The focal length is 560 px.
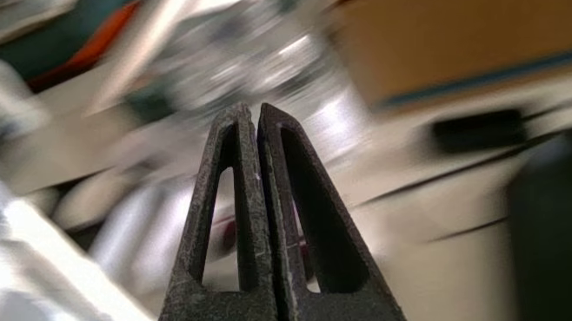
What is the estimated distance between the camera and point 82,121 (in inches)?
40.25

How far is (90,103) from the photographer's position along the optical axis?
1068 mm

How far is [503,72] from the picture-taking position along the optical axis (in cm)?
56.6

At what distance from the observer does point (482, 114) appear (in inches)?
21.27
